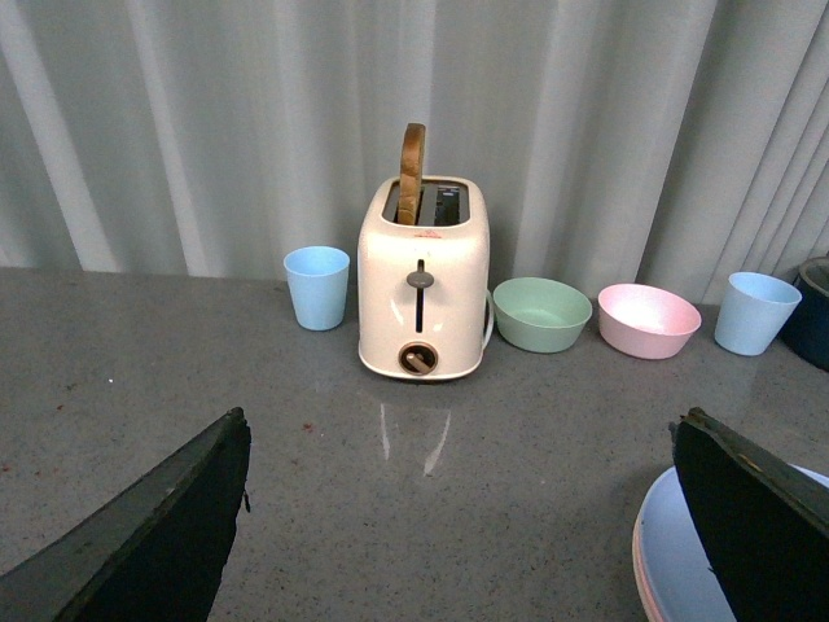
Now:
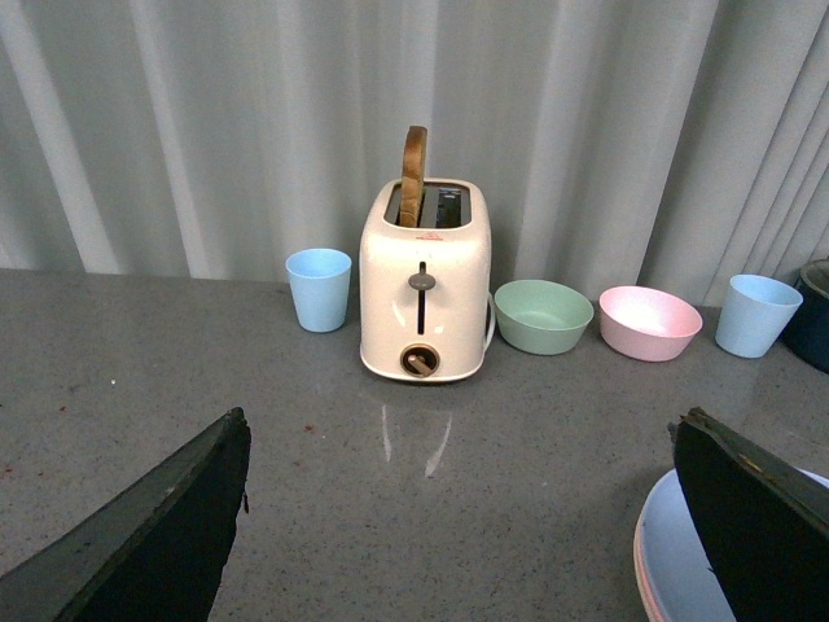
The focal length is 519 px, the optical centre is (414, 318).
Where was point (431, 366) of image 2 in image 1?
[430, 364]
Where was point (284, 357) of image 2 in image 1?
[282, 355]
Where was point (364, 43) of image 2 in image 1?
[362, 40]
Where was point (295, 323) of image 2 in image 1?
[294, 321]
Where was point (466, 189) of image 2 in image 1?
[465, 187]
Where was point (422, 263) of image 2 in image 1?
[421, 261]
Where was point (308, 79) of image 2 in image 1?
[306, 76]
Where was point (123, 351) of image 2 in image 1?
[121, 350]
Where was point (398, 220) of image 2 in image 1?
[396, 218]
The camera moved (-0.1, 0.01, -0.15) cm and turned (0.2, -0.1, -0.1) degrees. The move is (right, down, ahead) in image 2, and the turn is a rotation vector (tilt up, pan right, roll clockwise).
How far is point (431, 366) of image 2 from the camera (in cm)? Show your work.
Same point in image 1: (430, 364)
Lens distortion: small
Without the rotation = (430, 364) rotated by (-0.2, 0.1, 0.1) degrees = (431, 366)
Shift in x = 431 − 431 = 0 px, too small to triangulate
Depth by eye ≈ 51.7 cm
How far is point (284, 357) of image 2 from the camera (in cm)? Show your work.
Same point in image 1: (282, 355)
Lens distortion: small
Without the rotation = (282, 355) rotated by (-0.2, 0.1, 0.1) degrees = (283, 357)
Shift in x = 283 − 284 = -1 px, too small to triangulate
Depth by eye ≈ 59.1 cm
